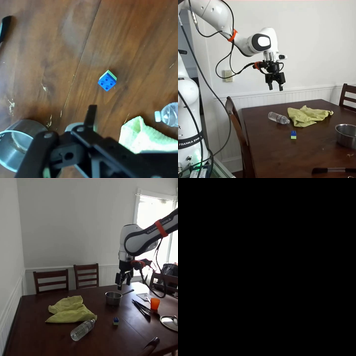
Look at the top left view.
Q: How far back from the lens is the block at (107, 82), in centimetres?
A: Around 44.2 centimetres.
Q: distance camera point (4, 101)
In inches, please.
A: Around 22.9 inches.
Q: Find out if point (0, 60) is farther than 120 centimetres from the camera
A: No.
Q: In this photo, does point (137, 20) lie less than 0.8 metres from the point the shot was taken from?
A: Yes.
